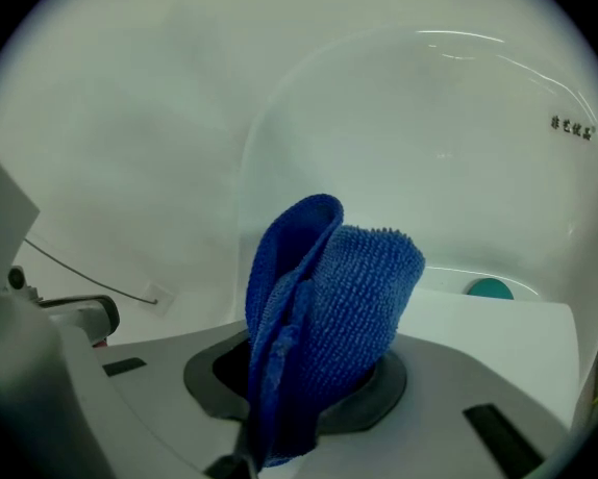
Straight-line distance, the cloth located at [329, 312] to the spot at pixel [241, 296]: 7 inches.
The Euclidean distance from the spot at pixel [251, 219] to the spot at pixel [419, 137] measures 7 inches.
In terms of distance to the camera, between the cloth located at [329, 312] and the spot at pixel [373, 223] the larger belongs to the spot at pixel [373, 223].
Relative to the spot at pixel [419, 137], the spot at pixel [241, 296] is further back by 4 inches.
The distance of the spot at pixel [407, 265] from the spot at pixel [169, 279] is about 22 inches.
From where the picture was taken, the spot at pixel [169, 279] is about 16 inches away.
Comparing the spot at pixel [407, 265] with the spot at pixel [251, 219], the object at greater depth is the spot at pixel [251, 219].
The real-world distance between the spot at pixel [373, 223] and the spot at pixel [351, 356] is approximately 5 inches.
